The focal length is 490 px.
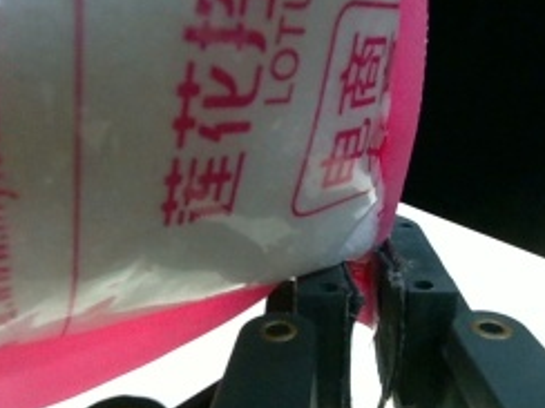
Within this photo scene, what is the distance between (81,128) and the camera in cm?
5.6

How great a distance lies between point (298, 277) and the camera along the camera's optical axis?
0.087m

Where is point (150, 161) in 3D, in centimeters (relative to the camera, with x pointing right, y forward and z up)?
(-1.5, 6.3, 0.5)

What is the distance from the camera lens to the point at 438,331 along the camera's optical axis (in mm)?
76

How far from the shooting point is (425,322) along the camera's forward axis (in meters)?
0.076

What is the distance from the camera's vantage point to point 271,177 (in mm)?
74

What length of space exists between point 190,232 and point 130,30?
0.030 meters

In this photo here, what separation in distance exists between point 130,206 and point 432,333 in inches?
1.99

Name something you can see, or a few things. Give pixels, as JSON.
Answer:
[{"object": "plastic bag", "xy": [119, 128]}]

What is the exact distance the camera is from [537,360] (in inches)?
2.40

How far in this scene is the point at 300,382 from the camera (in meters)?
0.060

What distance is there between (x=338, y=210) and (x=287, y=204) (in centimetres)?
1.1

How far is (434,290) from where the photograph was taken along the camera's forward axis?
0.076 m

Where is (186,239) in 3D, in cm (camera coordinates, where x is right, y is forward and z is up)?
(-1.3, 7.4, -0.5)
